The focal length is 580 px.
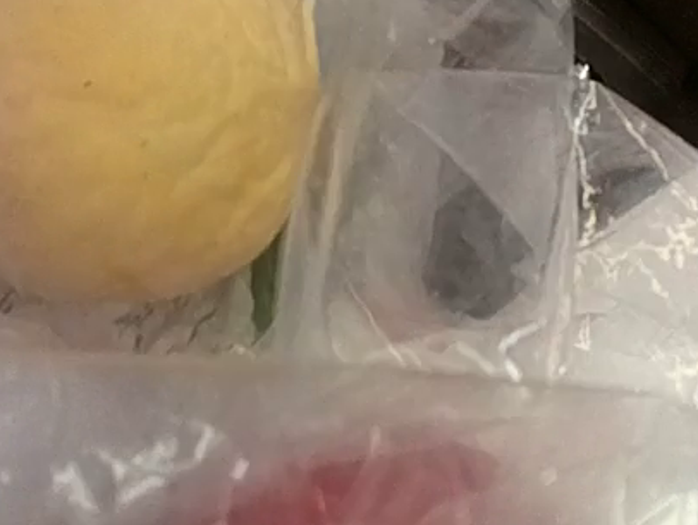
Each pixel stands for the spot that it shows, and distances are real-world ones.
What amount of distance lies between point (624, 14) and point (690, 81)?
24mm

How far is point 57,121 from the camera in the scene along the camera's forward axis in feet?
0.244

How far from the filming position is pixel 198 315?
0.121 metres

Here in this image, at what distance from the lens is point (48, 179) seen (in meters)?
0.076

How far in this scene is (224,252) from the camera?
9.6 cm

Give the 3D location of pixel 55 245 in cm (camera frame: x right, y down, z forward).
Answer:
(-4.5, -0.3, 8.1)

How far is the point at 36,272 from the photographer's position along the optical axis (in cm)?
8.5

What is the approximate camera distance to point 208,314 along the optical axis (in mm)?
122

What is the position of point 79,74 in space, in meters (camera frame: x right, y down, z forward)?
(-0.038, -0.027, 0.074)

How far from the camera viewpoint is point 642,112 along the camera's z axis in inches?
4.59

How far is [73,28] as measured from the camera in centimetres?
7.4

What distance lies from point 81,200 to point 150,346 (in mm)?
48

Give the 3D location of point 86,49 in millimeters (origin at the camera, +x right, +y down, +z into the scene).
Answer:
(-38, -31, 74)

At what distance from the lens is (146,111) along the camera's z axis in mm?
78
